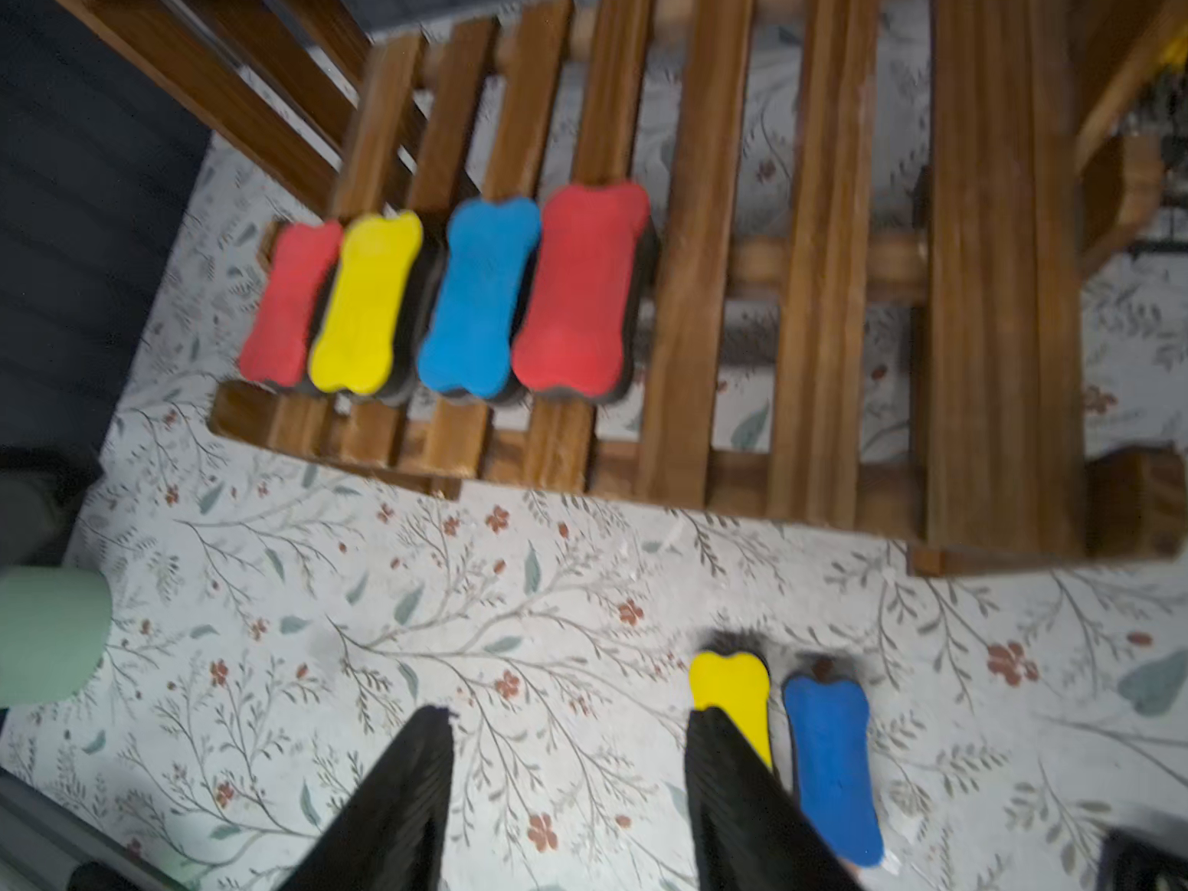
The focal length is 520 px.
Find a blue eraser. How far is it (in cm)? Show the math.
Location: (491, 232)
Edges: (461, 394), (495, 204)
Size in pixels = √((495 - 461)² + (394 - 204)²) = 193 px
Physical size ≈ 7.0 cm
Distance = focal length × physical size / size in pixels = 520 × 7.0 / 193 = 18.9 cm
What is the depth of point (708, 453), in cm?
16.2
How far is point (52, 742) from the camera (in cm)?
44.2
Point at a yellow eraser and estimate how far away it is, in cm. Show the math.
Location: (353, 347)
Edges: (345, 389), (385, 218)
Size in pixels = √((385 - 345)² + (389 - 218)²) = 176 px
Physical size ≈ 6.8 cm
Distance = focal length × physical size / size in pixels = 520 × 6.8 / 176 = 20.1 cm
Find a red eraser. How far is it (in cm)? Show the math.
Location: (307, 245)
Edges: (267, 382), (311, 225)
Size in pixels = √((311 - 267)² + (382 - 225)²) = 163 px
Physical size ≈ 6.7 cm
Distance = focal length × physical size / size in pixels = 520 × 6.7 / 163 = 21.4 cm
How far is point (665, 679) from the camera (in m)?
0.289
